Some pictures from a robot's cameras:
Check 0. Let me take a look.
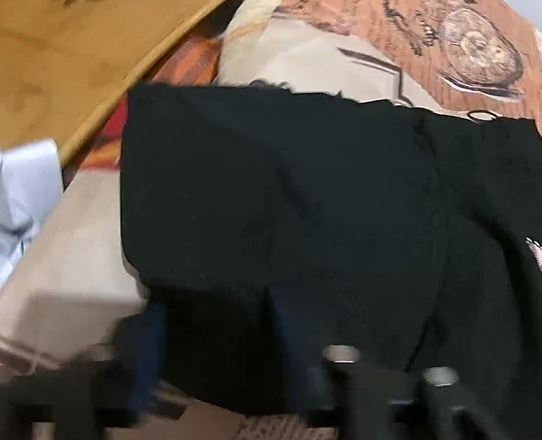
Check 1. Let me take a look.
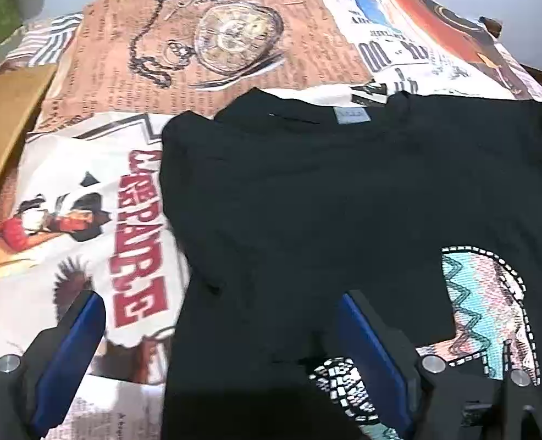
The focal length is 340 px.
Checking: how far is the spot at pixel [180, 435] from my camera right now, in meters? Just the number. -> 0.133
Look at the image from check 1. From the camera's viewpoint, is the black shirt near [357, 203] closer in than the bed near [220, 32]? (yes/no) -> Yes
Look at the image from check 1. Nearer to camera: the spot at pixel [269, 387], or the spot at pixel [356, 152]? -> spot at pixel [269, 387]
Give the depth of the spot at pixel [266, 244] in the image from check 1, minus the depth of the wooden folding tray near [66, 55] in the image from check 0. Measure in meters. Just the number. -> -0.049
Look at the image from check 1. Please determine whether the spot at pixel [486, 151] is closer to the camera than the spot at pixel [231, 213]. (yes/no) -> No
